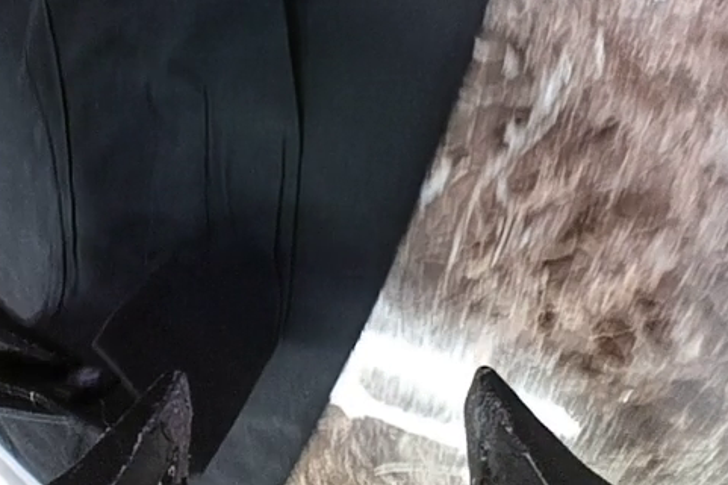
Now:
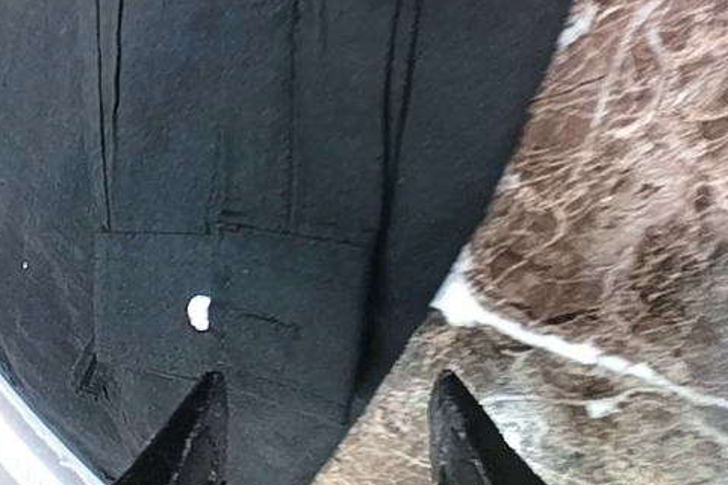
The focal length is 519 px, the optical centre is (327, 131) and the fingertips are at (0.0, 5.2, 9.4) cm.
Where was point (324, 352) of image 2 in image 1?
[259, 411]
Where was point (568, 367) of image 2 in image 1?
[442, 449]
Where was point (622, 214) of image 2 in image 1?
[474, 336]
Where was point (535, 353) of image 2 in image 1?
[413, 439]
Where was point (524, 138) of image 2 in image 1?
[391, 280]
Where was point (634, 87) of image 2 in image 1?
[483, 237]
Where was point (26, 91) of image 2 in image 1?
[0, 217]
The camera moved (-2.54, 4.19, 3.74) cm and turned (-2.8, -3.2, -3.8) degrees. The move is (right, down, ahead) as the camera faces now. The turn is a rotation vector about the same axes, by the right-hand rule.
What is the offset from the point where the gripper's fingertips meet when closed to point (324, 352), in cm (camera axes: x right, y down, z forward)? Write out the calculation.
Same point in image 1: (259, 411)
Lens distortion: too large to triangulate
Estimated depth ~ 14.9 cm
Right of the camera ~ -0.1 cm
Down from the camera ~ 6.8 cm
Offset = (right, down, depth) - fingertips = (-0.1, 6.8, 14.9) - (0.0, 5.2, 9.4) = (-0.1, 1.6, 5.5) cm
Is that point where the fingertips would close? no
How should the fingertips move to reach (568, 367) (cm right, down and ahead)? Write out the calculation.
Same point in image 1: (442, 449)
Lens distortion: too large to triangulate
Estimated depth ~ 12.5 cm
Right of the camera ~ 6.8 cm
Down from the camera ~ 6.6 cm
Offset = (right, down, depth) - fingertips = (6.8, 6.6, 12.5) - (0.0, 5.2, 9.4) = (6.8, 1.4, 3.1) cm
Is that point where the fingertips would close? no
